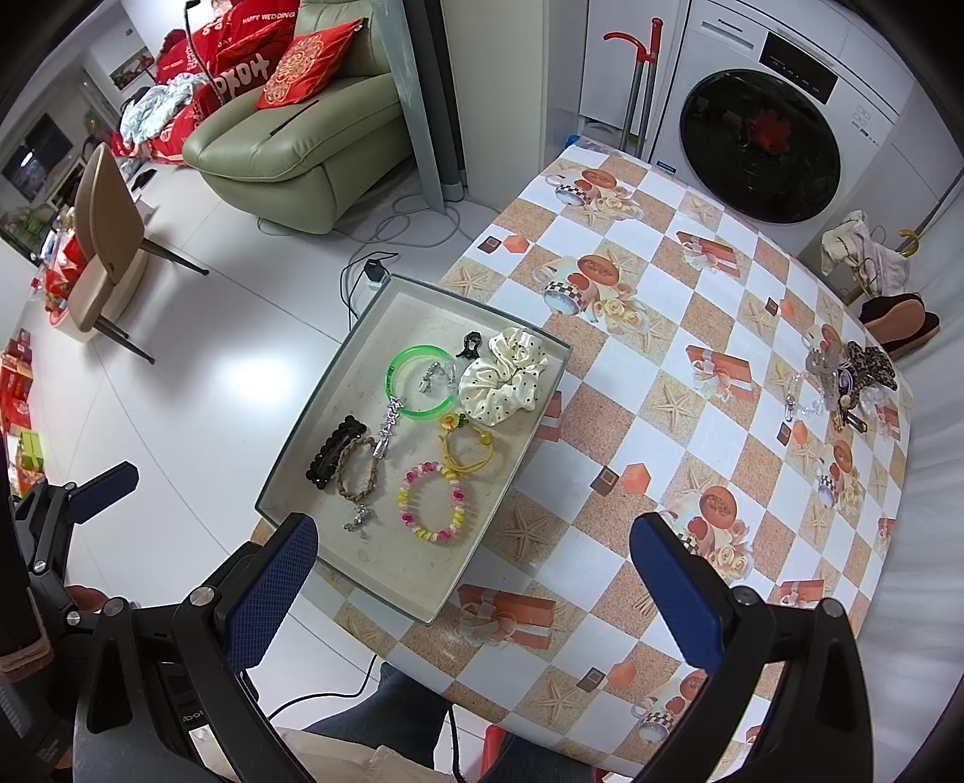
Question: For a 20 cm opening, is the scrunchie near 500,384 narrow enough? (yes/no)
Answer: Yes

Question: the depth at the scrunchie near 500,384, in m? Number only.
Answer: 0.36

